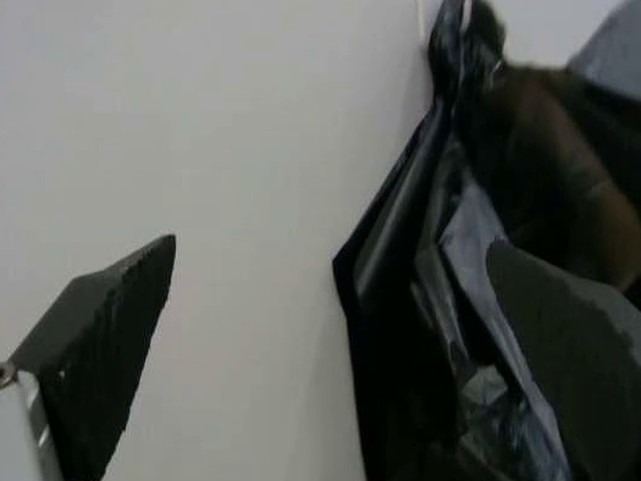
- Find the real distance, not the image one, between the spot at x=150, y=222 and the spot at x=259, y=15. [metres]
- 0.157 metres.
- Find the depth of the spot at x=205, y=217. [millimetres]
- 313 millimetres.
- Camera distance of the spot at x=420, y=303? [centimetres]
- 36.2 centimetres.
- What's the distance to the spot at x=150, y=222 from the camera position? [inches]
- 11.6 inches.
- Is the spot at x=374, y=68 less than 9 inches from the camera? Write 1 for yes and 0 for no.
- 0
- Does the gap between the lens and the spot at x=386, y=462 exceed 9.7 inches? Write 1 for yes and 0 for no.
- 1
